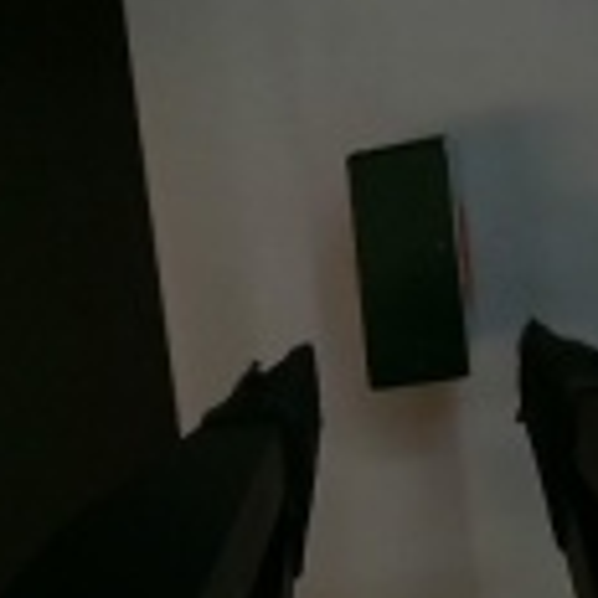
[request] Give me the depth of the surface at [471, 79]. Use meters.
[reply] 0.19
[request] Estimate, in the real 3D scene, the distance from the surface at [327, 177] to the surface at [90, 317]. Use meters.
[reply] 0.07
[request] What is the Euclidean distance between the surface at [54, 23] and the surface at [229, 95] (meters)?
[reply] 0.05
[request] How far does the surface at [136, 12] lie from the point of view of this shot (meters)?
[reply] 0.21
[request] Tell me the distance from the viewpoint to the surface at [90, 317]. Use meters.
[reply] 0.21
